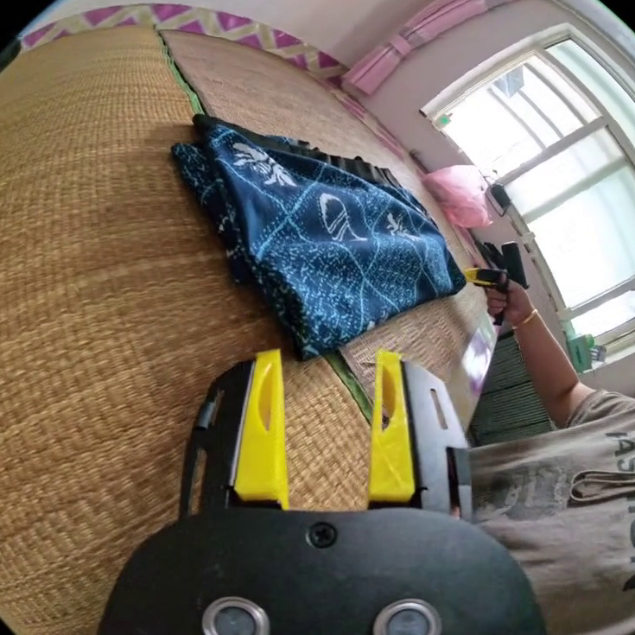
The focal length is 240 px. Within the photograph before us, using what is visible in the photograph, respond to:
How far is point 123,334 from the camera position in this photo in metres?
0.135

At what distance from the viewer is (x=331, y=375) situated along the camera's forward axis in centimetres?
22.5

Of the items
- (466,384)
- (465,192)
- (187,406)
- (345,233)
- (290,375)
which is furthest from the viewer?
(465,192)

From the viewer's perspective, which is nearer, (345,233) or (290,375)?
(290,375)

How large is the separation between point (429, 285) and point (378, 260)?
165 millimetres

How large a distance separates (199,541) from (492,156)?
215.3cm

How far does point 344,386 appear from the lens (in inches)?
8.95

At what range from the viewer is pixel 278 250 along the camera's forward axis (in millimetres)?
221

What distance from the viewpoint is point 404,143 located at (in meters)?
1.490

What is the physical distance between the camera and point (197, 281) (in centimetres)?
18.7

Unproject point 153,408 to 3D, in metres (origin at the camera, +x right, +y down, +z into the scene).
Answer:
(-0.105, 0.054, 0.127)

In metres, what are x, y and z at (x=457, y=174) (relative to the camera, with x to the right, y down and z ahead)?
(0.670, -0.729, 0.975)

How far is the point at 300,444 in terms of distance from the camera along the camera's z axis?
173 mm

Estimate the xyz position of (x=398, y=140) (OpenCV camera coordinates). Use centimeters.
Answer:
(57.7, -133.9, 150.5)

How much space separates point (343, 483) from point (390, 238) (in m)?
0.330

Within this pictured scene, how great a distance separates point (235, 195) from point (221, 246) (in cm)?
4.9

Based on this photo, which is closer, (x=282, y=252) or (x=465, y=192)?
(x=282, y=252)

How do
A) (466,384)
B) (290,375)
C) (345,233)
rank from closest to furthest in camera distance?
1. (290,375)
2. (345,233)
3. (466,384)

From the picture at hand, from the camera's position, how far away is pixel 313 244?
0.832ft

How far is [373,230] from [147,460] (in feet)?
1.217

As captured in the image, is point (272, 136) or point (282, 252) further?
point (272, 136)

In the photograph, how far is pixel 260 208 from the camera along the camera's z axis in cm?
21.9

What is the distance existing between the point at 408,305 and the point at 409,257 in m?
0.080
